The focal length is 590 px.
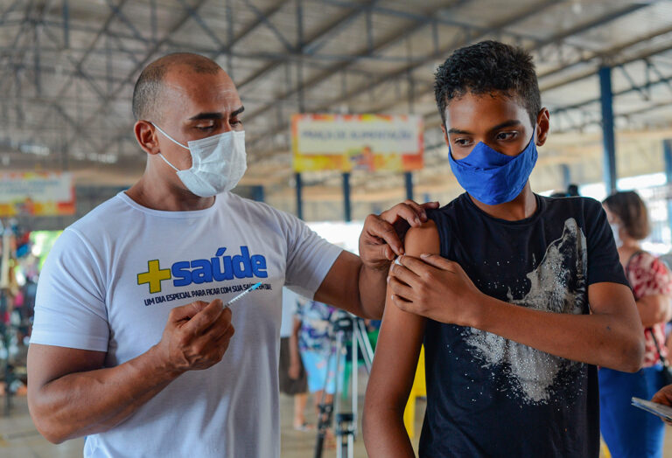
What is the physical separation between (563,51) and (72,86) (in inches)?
440

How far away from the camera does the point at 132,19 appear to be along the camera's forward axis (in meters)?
10.1

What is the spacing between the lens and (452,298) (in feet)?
3.26

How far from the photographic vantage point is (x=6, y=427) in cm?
566

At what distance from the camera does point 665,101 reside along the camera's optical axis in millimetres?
13438

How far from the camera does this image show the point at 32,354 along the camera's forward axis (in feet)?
4.02

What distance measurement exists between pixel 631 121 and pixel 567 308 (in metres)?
15.9

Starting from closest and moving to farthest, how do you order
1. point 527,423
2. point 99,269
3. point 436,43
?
point 527,423 < point 99,269 < point 436,43

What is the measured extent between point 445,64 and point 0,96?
1368 centimetres

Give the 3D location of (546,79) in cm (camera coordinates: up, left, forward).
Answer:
(312, -437, 1228)

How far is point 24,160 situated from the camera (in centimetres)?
1274

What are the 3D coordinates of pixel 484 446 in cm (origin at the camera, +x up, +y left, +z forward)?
(-39, -26, 105)

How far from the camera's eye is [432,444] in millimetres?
1108

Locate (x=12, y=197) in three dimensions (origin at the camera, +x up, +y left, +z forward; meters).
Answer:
(0.54, 5.64, 10.32)

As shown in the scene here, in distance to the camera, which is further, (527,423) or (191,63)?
(191,63)

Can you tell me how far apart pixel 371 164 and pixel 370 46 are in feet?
7.64

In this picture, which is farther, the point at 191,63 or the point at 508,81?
the point at 191,63

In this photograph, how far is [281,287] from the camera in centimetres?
154

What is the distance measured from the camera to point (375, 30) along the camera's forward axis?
10398 millimetres

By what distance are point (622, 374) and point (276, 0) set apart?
8.25m

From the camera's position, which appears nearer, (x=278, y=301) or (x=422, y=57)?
(x=278, y=301)

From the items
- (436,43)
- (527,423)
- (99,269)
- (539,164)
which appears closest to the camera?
(527,423)

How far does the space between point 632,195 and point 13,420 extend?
5.95 m
